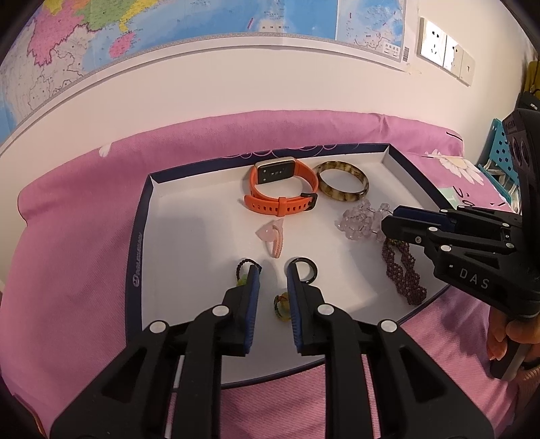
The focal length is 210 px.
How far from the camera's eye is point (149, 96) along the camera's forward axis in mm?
199

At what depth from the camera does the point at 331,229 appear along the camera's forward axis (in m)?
0.18

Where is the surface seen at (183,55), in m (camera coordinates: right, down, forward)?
(-0.107, -0.196, 0.176)

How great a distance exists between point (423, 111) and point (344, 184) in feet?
1.05

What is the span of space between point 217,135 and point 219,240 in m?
0.15

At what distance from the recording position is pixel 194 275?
0.14 meters

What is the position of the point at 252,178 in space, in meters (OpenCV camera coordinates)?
(-0.018, -0.037, 0.191)

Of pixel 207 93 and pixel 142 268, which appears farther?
pixel 207 93

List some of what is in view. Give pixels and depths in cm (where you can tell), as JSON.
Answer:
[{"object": "orange smartwatch", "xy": [280, 203], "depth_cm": 17.3}, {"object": "blue perforated rack", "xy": [500, 149]}, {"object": "black ring", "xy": [304, 259]}, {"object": "pink ring", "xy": [273, 236]}, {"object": "white tray", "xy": [189, 236], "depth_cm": 16.6}, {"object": "amber ring", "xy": [282, 306]}]

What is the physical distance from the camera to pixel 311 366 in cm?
8.3

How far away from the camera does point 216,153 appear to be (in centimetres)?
26.0

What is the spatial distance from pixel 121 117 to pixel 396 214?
0.34m

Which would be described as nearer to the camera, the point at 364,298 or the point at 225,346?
the point at 225,346

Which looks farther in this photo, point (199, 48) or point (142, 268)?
point (199, 48)

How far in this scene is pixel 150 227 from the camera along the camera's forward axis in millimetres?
159

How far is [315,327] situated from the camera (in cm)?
7.3

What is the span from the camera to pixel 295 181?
216 millimetres

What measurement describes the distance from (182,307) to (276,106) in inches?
10.46
